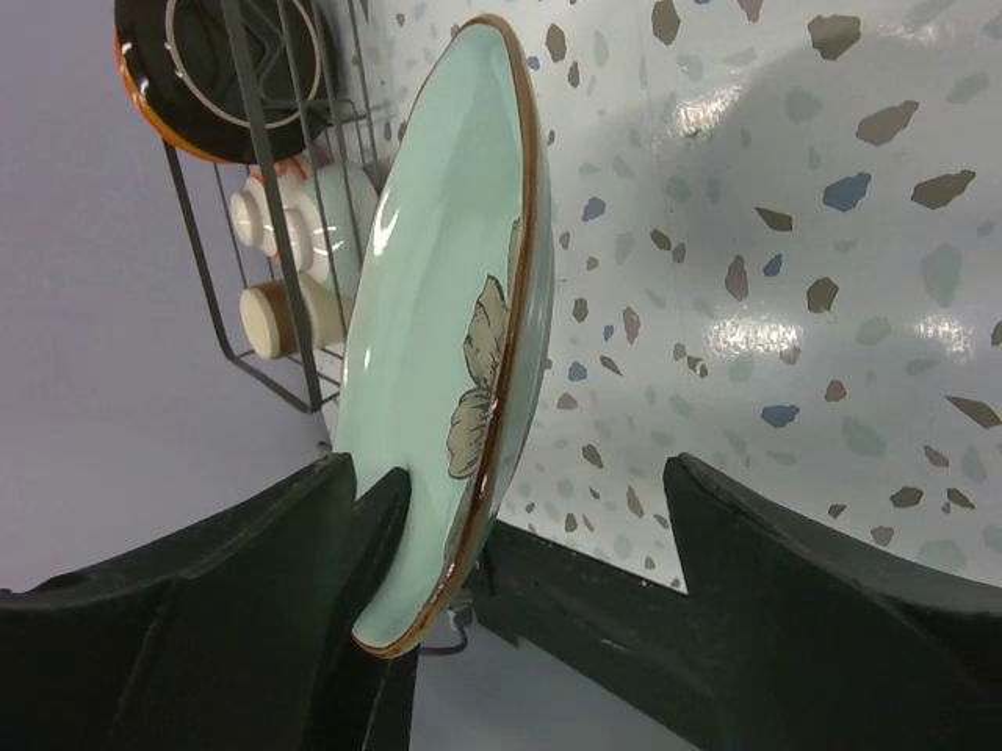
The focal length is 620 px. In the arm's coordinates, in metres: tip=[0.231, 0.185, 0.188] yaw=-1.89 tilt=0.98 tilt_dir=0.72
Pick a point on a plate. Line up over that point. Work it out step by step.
Plate: at (450, 324)
Where the gripper would land: (855, 313)
Error right in the image ≈ -0.069 m
Error up in the image ≈ 0.008 m
Image right, in the arm's axes = (cos(yaw), sin(yaw)) = (cos(-1.89), sin(-1.89)) = (-0.314, -0.949)
Image up, in the arm's axes = (-sin(yaw), cos(yaw)) = (0.949, -0.314)
Move = error right × image right + error up × image up = -0.069 × (-0.314, -0.949) + 0.008 × (0.949, -0.314) = (0.029, 0.063) m
Goal = tip + move = (0.231, 0.185) + (0.029, 0.063) = (0.260, 0.248) m
Length of the move = √(0.029² + 0.063²) = 0.069 m
Lined up before the move (within 0.02 m)? 0.069 ≥ 0.02, so no
